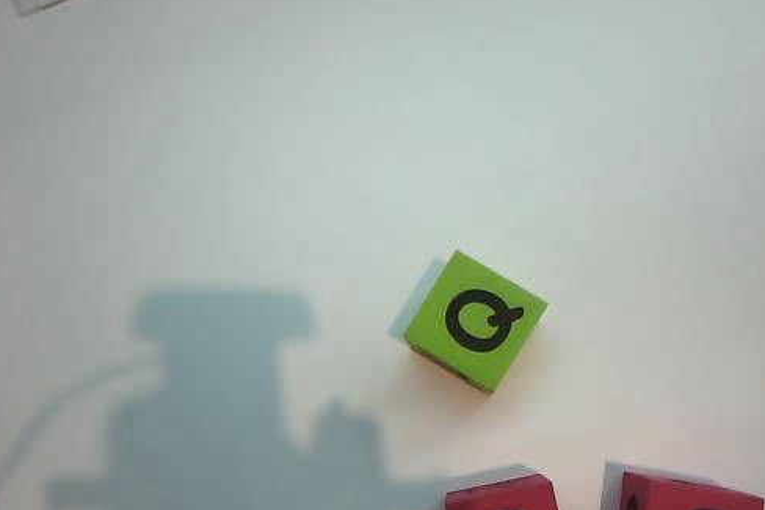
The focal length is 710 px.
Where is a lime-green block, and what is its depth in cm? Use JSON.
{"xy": [474, 322], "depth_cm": 33.7}
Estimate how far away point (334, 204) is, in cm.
40.1
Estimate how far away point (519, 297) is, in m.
0.338
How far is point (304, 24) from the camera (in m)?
0.416
